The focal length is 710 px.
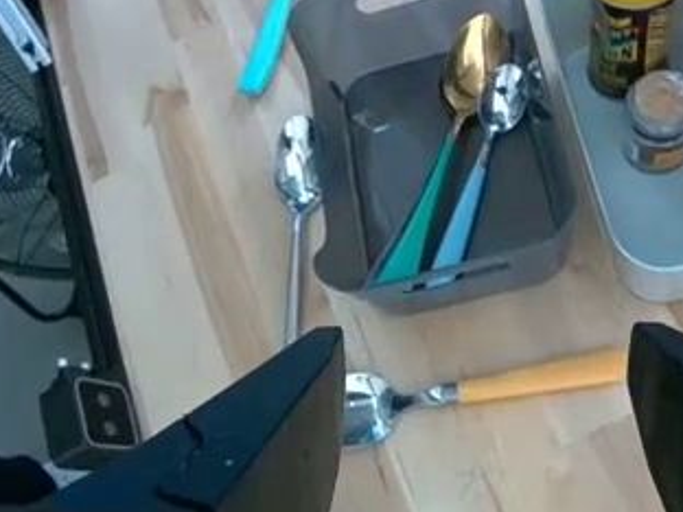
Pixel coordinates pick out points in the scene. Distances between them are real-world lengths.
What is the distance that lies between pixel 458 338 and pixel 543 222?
86 millimetres

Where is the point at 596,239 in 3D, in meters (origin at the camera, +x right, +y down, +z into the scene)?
(0.150, -0.010, 0.405)

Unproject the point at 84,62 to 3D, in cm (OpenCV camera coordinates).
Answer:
(-20.1, -15.4, 59.1)

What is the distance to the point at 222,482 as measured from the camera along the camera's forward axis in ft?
0.209

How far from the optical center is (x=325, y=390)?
0.300 feet

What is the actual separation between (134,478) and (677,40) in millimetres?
430

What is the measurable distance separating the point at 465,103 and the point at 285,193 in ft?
0.425

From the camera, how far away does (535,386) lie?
382 millimetres

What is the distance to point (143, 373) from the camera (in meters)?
0.475

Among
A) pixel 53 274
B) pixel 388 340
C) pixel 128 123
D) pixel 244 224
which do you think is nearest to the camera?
pixel 388 340

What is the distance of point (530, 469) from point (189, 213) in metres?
0.282

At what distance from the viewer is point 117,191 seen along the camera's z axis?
53.4cm

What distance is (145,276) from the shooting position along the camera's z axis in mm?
501

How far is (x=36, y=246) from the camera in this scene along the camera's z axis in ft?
4.549

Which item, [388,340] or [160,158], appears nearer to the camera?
[388,340]

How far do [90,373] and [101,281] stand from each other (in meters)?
0.082

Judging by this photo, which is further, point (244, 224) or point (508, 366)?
point (244, 224)

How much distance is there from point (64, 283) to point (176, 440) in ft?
4.936

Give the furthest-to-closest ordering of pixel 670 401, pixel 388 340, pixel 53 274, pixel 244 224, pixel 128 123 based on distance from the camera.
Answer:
pixel 53 274 > pixel 128 123 > pixel 244 224 > pixel 388 340 > pixel 670 401

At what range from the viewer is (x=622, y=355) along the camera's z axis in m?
0.373

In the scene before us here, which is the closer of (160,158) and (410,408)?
(410,408)

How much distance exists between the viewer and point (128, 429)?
1.466 feet

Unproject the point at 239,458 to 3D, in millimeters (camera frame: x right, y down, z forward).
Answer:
(-9, 19, 68)
